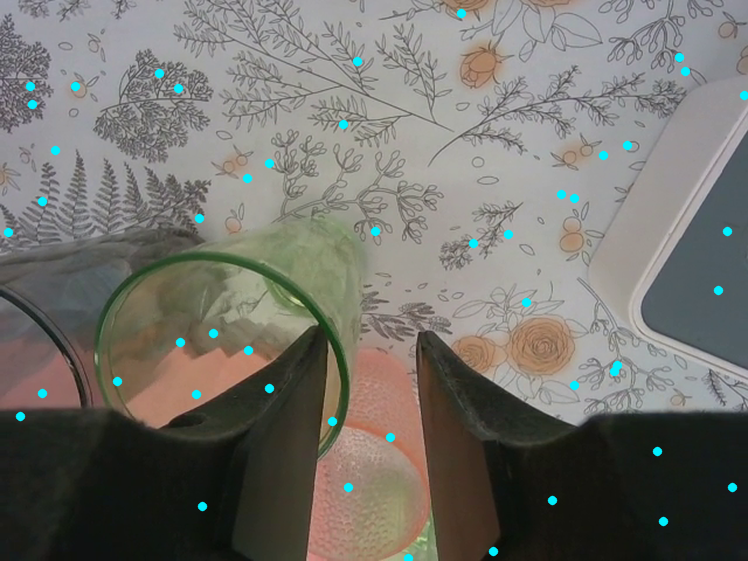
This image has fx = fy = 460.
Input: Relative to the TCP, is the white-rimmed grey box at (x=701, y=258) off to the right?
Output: yes
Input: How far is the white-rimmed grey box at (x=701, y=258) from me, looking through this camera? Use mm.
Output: 195 millimetres
